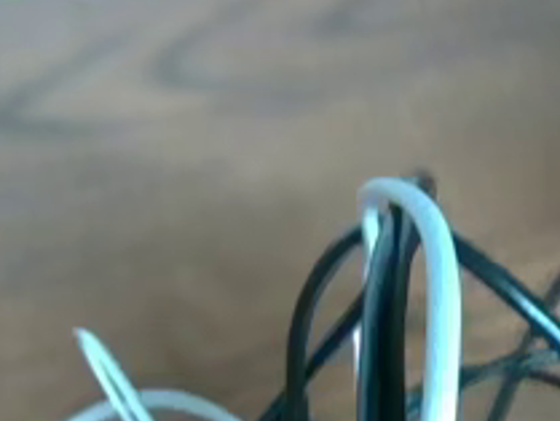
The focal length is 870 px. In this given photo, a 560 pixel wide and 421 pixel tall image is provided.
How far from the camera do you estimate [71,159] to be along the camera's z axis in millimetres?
484

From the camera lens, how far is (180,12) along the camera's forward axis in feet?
1.797

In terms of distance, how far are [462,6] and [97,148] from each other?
240mm

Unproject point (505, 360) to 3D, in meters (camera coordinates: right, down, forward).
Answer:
(0.108, 0.071, 0.402)

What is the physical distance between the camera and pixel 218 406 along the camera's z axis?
15.82 inches

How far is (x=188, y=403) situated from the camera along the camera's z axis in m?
0.403

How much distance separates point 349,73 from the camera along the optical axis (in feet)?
1.702

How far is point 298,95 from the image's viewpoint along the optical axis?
51.0cm

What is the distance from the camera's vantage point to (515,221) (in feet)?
1.499

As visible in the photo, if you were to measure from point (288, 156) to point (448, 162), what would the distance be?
0.089 metres

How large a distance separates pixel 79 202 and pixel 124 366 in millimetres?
98

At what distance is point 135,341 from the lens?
16.64 inches

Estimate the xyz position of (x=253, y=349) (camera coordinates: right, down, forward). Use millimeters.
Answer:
(-12, 67, 418)

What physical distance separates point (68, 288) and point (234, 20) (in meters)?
0.199

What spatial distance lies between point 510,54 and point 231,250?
0.216 metres

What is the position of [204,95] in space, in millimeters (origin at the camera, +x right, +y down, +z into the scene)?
(-40, -64, 510)

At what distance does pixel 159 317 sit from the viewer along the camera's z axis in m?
0.429
